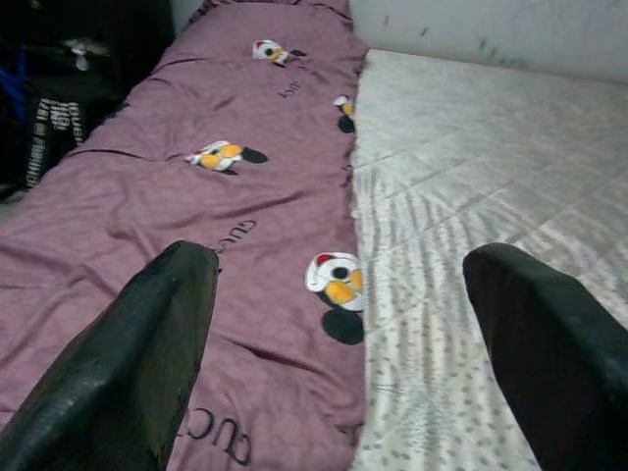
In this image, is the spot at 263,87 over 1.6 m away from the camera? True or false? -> false
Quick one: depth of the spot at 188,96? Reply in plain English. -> The estimated depth of the spot at 188,96 from the camera is 0.825 m.
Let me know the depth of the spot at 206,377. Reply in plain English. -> The distance from the camera to the spot at 206,377 comes out to 0.351 m.
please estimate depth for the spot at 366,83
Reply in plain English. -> The scene depth at the spot at 366,83 is 1.022 m.
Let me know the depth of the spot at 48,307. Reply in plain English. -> The camera is separated from the spot at 48,307 by 0.428 m.
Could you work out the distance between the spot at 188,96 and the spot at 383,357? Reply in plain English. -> The spot at 188,96 and the spot at 383,357 are 0.659 m apart.
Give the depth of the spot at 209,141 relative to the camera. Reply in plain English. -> The spot at 209,141 sits 0.709 m from the camera.
